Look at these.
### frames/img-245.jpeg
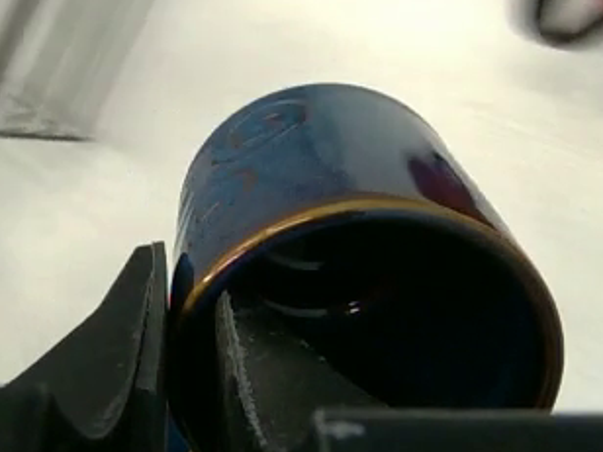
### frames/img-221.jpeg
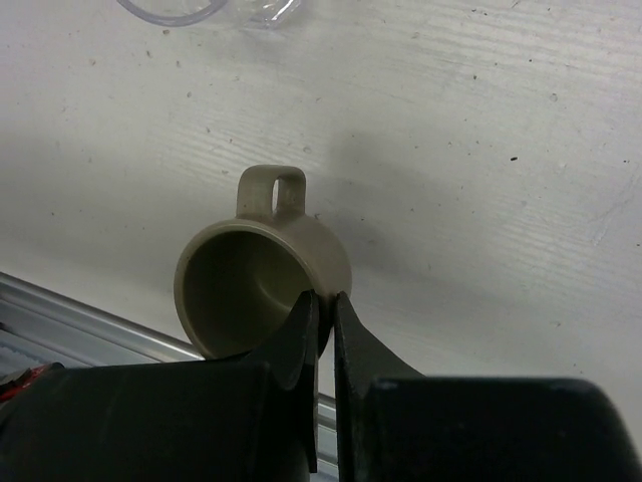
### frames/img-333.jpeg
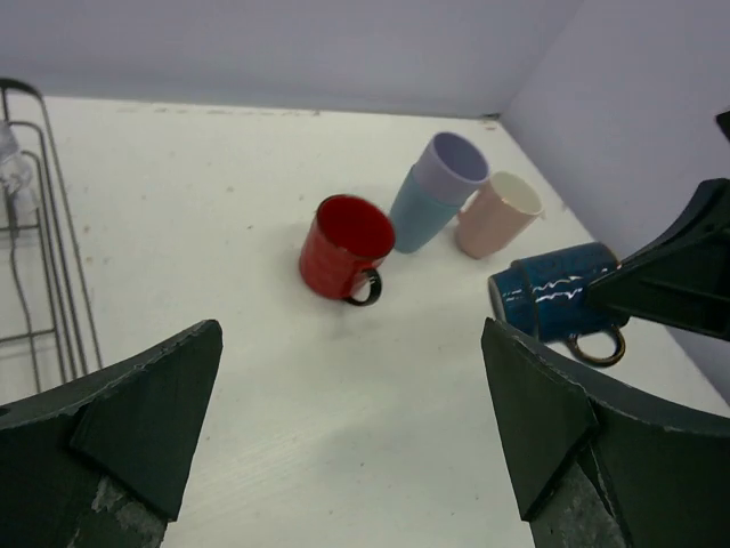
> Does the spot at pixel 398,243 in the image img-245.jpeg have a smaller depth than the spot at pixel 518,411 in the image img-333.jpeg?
No
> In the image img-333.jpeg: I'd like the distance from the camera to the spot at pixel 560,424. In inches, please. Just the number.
3.6
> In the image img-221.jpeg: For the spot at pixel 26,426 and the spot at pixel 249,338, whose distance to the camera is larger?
spot at pixel 249,338
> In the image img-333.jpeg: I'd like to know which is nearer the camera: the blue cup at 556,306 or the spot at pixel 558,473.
spot at pixel 558,473
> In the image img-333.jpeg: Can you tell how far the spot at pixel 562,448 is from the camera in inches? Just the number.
3.6
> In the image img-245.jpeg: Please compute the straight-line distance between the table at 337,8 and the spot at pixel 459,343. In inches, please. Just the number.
12.3
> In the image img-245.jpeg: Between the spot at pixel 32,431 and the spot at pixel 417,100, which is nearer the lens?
spot at pixel 32,431
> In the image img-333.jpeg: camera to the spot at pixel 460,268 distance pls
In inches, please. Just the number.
24.4
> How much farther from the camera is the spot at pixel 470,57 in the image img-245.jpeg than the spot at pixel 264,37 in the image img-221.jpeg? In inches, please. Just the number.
7.5
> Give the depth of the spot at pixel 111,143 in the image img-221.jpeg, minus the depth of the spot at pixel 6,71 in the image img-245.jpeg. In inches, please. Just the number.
-14.3
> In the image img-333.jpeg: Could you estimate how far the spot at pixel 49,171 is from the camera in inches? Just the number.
17.9
